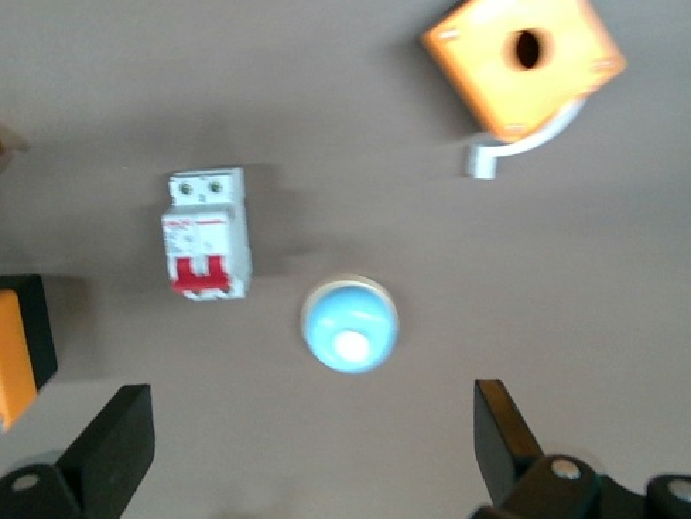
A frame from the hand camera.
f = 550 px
To bring the fingertips to the white breaker at <207, 234>, the gripper must move 0.067 m left, 0.020 m up and 0.145 m forward.
